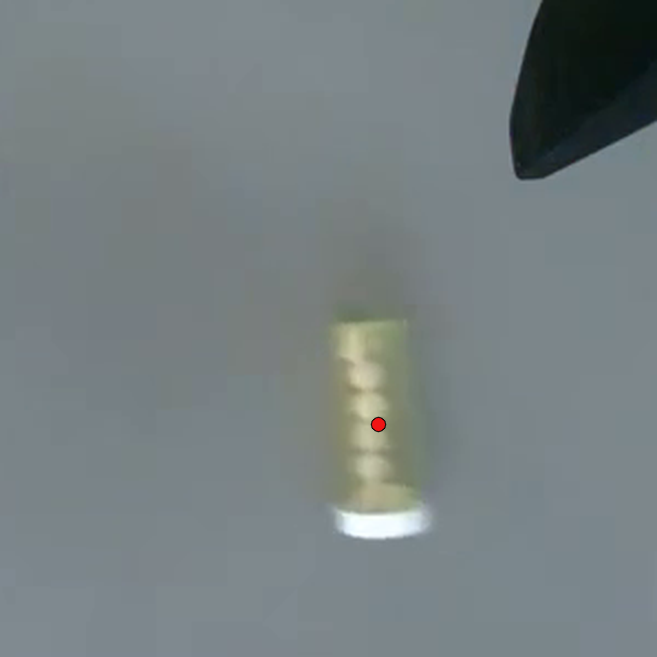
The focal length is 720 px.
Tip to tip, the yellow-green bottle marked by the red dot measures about 6.6 centimetres.
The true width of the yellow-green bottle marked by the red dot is 2.4 centimetres.
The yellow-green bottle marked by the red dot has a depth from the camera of 22.3 centimetres.
